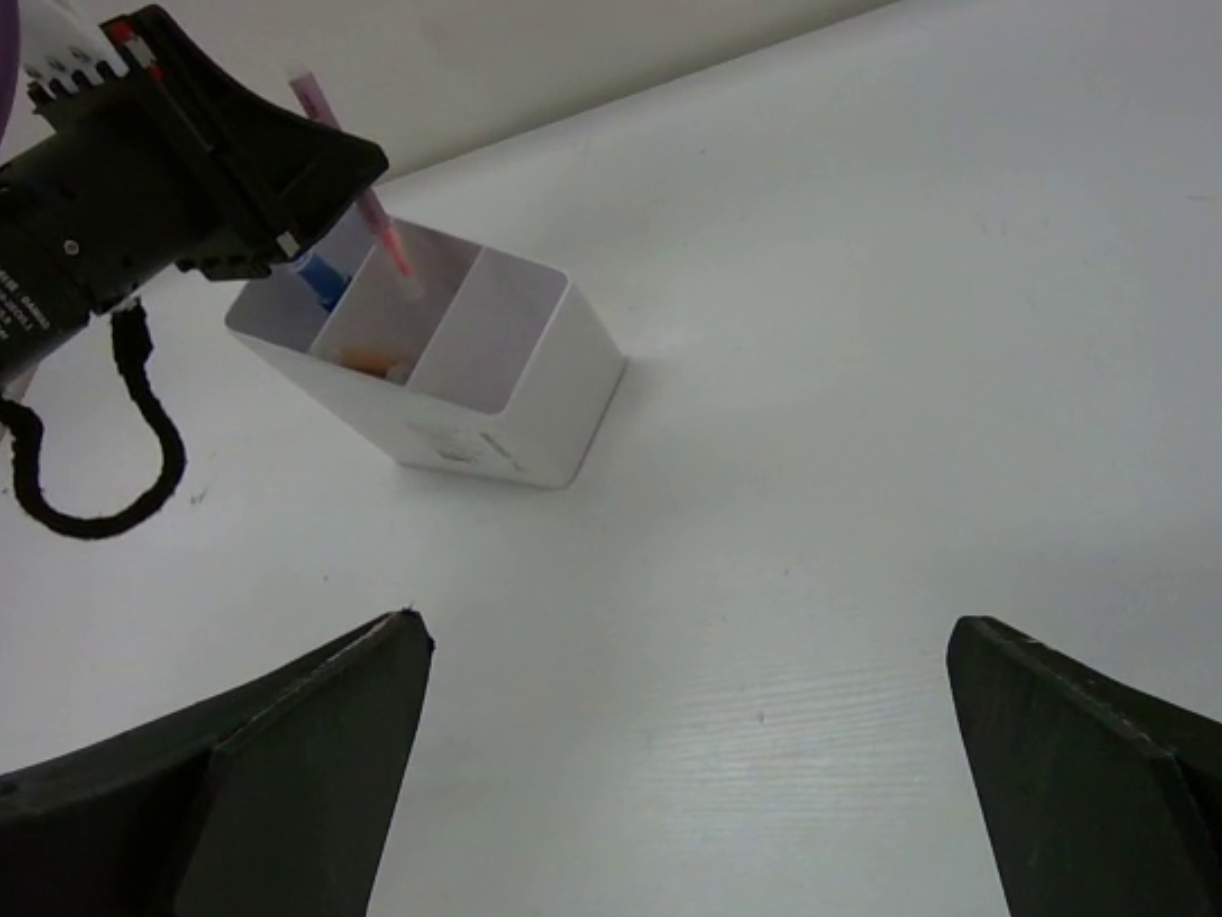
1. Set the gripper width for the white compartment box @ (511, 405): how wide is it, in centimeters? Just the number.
13.4
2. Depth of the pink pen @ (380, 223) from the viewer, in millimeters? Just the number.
464
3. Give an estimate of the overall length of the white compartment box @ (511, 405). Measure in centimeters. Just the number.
19.7
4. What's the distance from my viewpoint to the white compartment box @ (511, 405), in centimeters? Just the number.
43.1
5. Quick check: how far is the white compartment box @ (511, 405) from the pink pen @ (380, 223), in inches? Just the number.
5.1
